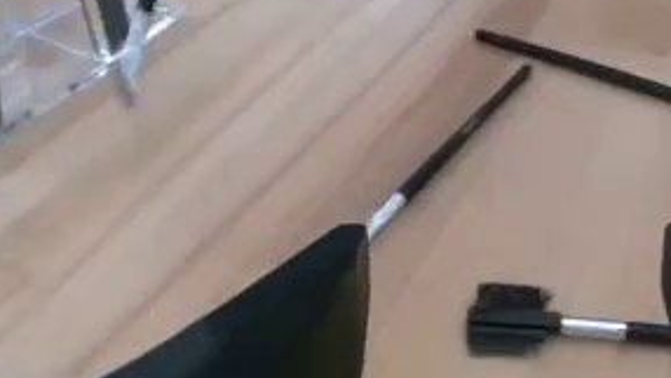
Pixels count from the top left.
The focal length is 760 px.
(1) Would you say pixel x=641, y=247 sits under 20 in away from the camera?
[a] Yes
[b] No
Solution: [a]
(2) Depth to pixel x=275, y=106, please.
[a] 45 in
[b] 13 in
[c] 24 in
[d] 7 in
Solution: [b]
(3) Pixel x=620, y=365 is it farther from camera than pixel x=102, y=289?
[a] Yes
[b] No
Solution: [b]
